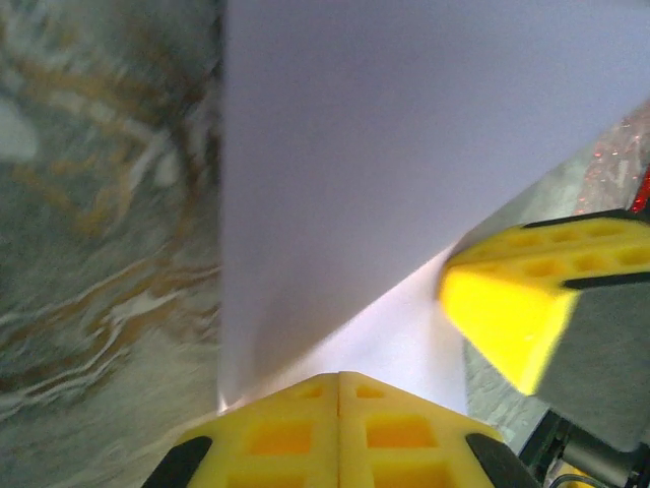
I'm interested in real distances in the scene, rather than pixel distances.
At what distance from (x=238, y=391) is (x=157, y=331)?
2.5 cm

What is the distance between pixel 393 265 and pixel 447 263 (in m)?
0.032

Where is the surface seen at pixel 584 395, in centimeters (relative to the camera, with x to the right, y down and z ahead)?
(7.1, 4.2, 11.0)

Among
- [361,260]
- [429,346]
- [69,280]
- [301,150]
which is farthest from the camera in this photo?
[429,346]

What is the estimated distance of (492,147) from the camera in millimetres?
133

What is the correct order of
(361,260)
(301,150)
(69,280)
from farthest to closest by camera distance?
(361,260) > (301,150) > (69,280)

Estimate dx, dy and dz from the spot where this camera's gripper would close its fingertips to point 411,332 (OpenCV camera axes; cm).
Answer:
(2.5, -0.6, 3.7)

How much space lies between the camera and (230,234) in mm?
72

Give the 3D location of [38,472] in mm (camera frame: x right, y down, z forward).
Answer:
(-44, 34, 60)

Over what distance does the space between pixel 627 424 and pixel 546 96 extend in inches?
4.54

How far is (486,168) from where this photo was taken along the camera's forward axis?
135mm

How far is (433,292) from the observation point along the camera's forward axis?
0.433ft

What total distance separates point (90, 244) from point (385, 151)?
64 mm

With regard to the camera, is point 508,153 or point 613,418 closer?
point 613,418

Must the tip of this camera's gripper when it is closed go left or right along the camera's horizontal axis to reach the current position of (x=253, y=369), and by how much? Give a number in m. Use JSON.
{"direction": "left", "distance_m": 0.018}

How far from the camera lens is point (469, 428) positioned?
65 mm

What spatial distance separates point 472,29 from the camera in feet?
0.345

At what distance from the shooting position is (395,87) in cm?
9.0

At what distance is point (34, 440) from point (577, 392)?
124mm

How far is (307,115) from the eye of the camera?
7.5 cm

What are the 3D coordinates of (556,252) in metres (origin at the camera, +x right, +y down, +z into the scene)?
(0.069, 0.002, 0.121)

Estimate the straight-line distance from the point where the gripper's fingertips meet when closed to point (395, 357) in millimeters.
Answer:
39

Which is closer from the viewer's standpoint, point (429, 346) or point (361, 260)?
point (361, 260)

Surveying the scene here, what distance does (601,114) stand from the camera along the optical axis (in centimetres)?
20.8

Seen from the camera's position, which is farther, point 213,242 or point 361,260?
point 361,260

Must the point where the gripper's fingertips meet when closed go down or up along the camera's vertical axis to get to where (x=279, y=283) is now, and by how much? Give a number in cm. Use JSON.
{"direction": "up", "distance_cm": 2.7}

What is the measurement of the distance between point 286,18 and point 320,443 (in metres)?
0.070
